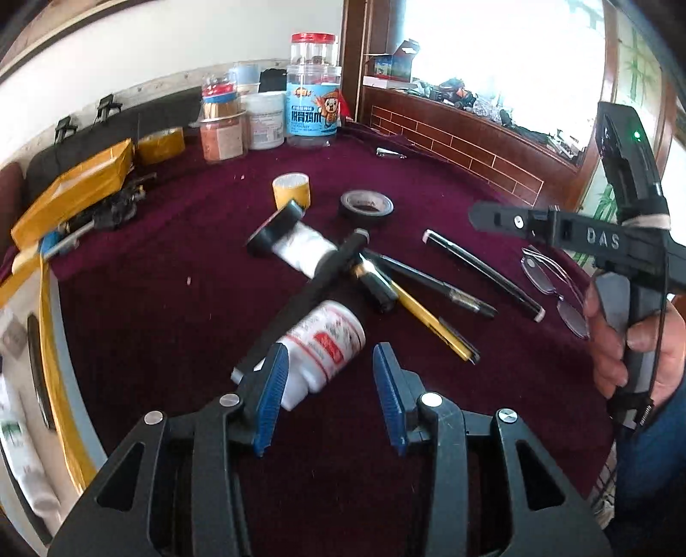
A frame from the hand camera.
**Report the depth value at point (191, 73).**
Seen from the camera, point (191, 73) lies at a depth of 1037 millimeters.

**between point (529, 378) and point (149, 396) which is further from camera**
Comparing point (149, 396) and point (529, 378), the more distant object is point (529, 378).

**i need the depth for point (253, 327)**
Looking through the camera, point (253, 327) is about 179 millimeters away.

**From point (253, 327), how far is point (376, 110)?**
From point (253, 327) to point (376, 110) it is 1413 millimeters.

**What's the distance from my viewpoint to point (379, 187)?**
The camera depth at point (379, 187) is 349 millimeters.

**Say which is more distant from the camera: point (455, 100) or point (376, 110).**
Of point (455, 100) and point (376, 110), the camera is farther from point (376, 110).

